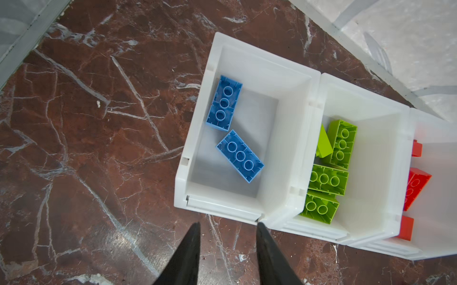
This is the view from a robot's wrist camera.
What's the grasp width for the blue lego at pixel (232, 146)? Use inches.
about 1.2 in
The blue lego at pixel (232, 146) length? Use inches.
about 2.5 in
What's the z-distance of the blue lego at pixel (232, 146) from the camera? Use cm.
about 21.3 cm
